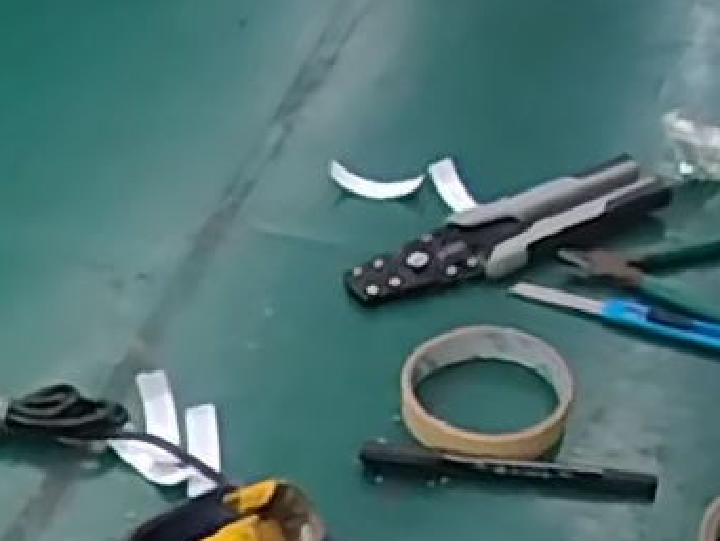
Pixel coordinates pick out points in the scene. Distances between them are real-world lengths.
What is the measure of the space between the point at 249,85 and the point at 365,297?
269 millimetres

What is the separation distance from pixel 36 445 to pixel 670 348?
325 millimetres

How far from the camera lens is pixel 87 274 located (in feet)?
2.330

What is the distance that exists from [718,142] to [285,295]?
0.282 m

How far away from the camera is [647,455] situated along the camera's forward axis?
62.4 centimetres

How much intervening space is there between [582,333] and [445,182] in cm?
13.7

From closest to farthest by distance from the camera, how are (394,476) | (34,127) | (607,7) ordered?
(394,476)
(34,127)
(607,7)

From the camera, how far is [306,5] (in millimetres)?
976

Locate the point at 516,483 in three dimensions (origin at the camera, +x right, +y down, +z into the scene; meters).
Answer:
(0.073, 0.099, 0.607)

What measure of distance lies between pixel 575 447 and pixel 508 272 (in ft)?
0.429

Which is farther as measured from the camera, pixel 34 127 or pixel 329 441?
pixel 34 127

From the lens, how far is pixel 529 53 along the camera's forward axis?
908 millimetres

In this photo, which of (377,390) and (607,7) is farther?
(607,7)

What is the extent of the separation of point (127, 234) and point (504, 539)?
1.006 ft

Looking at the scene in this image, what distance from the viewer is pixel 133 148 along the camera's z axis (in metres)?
0.856

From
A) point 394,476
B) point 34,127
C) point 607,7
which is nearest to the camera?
point 394,476

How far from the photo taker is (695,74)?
88.9 centimetres

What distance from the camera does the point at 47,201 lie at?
0.763 metres

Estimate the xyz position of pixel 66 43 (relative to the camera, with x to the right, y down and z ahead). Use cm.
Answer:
(-20.1, -15.5, 91.1)

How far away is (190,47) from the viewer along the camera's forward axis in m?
0.924

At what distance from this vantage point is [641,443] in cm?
62.9

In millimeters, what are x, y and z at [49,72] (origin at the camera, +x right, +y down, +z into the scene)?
(-207, -132, 888)
